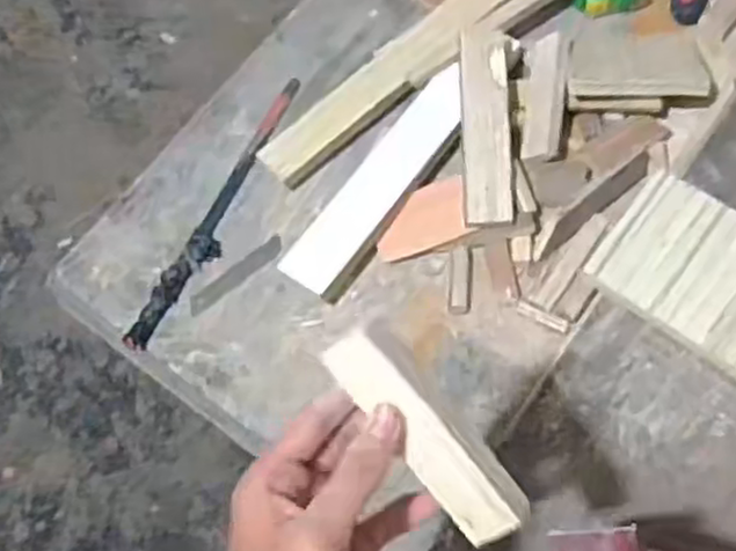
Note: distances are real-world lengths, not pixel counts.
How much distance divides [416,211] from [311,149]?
4.63 inches

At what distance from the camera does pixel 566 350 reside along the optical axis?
2.108 ft

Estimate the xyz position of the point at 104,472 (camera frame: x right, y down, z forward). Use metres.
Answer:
(-0.486, 0.366, 1.554)

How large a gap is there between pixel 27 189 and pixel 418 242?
4.205ft

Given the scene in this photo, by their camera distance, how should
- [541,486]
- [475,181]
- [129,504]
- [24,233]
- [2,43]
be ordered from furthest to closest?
[2,43], [24,233], [129,504], [475,181], [541,486]

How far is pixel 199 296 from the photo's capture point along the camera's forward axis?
753 mm

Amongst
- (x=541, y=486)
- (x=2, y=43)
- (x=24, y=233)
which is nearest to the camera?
(x=541, y=486)

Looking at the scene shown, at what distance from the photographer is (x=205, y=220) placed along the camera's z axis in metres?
0.777

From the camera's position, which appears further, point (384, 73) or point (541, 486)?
point (384, 73)

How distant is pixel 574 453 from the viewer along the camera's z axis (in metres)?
0.608

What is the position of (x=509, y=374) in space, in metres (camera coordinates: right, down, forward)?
(0.118, 0.083, 0.683)

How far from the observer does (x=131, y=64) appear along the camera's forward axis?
1875 millimetres

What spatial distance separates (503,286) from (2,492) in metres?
1.217

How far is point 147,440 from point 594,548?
130.0cm

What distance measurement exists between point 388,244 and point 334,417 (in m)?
0.366

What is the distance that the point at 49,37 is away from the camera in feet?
6.347

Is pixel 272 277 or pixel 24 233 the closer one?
pixel 272 277

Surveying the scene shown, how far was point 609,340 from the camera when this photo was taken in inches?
25.09

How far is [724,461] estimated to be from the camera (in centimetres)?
59.5

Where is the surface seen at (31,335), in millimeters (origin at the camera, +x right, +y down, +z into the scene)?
(-654, 116, 1645)

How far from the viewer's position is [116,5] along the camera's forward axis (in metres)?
1.974

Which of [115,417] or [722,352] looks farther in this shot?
[115,417]

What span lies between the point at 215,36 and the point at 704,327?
1543mm
